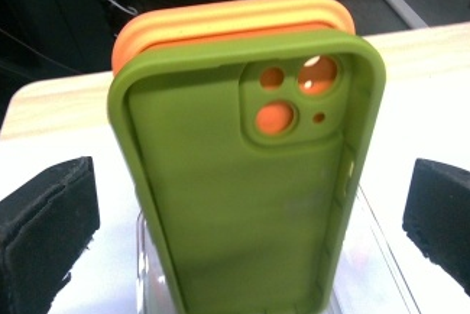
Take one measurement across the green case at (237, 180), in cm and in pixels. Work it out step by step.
Real span ≈ 7.6 cm
Endpoints: (137, 189), (360, 169)
Apparent span = √((360 − 137)² + (189 − 169)²) = 224 px
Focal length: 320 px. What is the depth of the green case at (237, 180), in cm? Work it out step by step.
Depth = focal length × real span ÷ apparent span = 320 × 7.6 ÷ 224 = 10.9 cm
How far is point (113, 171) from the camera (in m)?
0.243
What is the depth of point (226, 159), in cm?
10.7
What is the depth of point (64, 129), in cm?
28.9
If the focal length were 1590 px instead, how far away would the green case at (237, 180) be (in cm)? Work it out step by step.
Depth = focal length × real span ÷ apparent span = 1590 × 7.6 ÷ 224 = 53.9 cm
